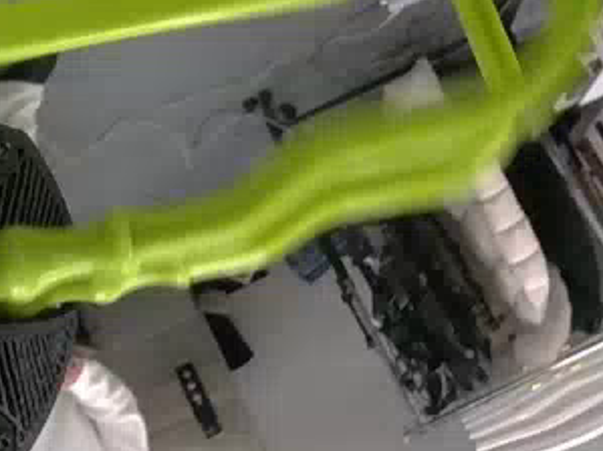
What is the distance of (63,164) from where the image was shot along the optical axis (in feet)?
10.337

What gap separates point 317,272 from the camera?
4.466 metres

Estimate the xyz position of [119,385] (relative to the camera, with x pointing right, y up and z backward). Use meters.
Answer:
(-0.475, -0.424, -2.080)

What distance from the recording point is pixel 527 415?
347.3cm

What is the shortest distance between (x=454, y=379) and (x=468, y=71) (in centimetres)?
163.0

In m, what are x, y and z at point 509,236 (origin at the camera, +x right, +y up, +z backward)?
(0.804, -0.046, -3.035)

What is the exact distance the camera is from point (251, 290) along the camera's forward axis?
16.509ft

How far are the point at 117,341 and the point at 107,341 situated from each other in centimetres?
4.7

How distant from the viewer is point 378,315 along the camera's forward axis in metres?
3.175

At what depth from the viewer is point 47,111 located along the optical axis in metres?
2.795

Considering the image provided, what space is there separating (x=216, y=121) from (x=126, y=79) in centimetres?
60.9

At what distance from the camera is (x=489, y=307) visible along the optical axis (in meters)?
3.442

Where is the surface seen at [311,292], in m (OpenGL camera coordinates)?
(0.067, -0.430, -4.950)

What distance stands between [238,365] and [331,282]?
77.2 centimetres

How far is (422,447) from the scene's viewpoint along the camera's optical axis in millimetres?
4621

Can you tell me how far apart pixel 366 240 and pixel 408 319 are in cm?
39.9

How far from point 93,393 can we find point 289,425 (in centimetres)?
297.6

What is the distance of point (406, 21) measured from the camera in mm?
3288
